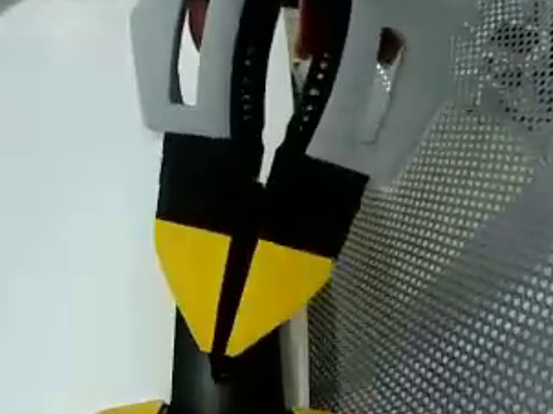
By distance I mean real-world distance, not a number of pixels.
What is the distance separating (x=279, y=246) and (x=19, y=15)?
0.560 m

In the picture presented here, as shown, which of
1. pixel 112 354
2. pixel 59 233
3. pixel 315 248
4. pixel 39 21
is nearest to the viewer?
pixel 315 248

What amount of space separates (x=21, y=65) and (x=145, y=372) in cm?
33.0

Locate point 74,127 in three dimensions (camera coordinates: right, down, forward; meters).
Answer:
(-0.135, -0.055, 0.231)

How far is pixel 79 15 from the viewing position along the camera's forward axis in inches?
15.38

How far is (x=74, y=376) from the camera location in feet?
0.408

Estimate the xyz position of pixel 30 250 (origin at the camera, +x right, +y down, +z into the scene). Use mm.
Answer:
(-120, 21, 161)

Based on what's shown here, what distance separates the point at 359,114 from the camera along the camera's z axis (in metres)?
0.089

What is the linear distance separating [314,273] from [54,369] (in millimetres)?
109

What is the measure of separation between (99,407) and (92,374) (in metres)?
0.014

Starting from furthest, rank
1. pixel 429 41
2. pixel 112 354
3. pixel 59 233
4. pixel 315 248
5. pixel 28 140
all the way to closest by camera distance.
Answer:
pixel 28 140 → pixel 59 233 → pixel 112 354 → pixel 315 248 → pixel 429 41

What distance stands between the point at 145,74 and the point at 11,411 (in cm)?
13.4

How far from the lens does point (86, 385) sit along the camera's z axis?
12.3 centimetres

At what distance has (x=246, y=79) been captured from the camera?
0.090m

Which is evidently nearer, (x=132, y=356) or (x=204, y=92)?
(x=204, y=92)

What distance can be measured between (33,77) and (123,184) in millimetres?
185

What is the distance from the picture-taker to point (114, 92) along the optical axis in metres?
0.262

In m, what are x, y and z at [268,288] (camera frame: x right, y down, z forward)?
(-0.002, 0.023, 0.110)

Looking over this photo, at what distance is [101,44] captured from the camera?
0.324 meters

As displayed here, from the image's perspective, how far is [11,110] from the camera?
24.3cm

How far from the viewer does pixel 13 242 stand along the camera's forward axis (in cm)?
16.3

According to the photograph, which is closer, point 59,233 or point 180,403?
point 180,403

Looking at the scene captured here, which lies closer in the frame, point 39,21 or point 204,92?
point 204,92
